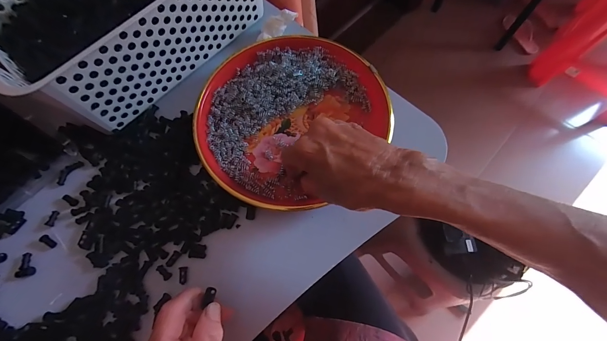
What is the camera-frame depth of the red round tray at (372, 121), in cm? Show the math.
Edge pixels: (192, 126), (394, 124)
Physical size parallel to the image plane ≈ 23.8 cm
Size in the image = √((394 − 192)² + (126 − 124)²) = 202 px
Focal length ≈ 280 px
Distance = focal length × physical size / size in the image = 280 × 23.8 / 202 = 33.0 cm
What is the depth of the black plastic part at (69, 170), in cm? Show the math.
Edge pixels: (57, 184), (81, 161)
Physical size parallel to the image plane ≈ 3.8 cm
Size in the image = √((81 − 57)² + (184 − 161)²) = 33 px
Distance = focal length × physical size / size in the image = 280 × 3.8 / 33 = 32.2 cm
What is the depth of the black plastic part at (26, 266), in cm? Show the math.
Edge pixels: (25, 253), (25, 277)
Physical size parallel to the image plane ≈ 2.5 cm
Size in the image = 277 − 253 = 24 px
Distance = focal length × physical size / size in the image = 280 × 2.5 / 24 = 29.2 cm
